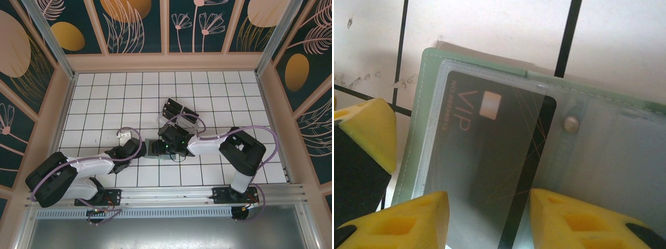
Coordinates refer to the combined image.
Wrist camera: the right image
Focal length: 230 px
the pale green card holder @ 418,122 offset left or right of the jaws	Left 3.8 centimeters.
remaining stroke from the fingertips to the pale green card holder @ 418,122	4.3 centimeters.
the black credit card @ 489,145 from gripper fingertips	2.4 centimeters.
